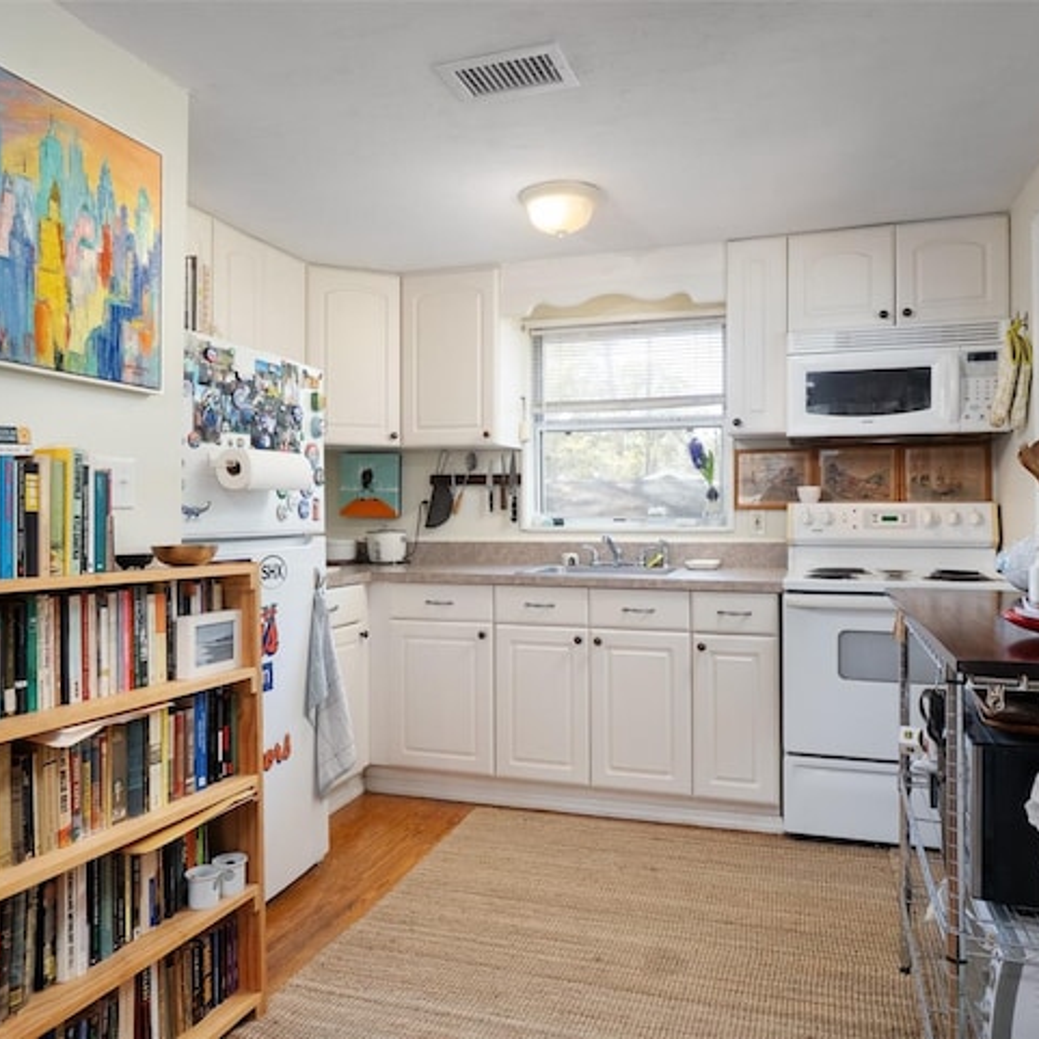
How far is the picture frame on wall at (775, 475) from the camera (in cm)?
359.0
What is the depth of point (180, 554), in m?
1.836
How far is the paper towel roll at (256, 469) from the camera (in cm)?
222.7
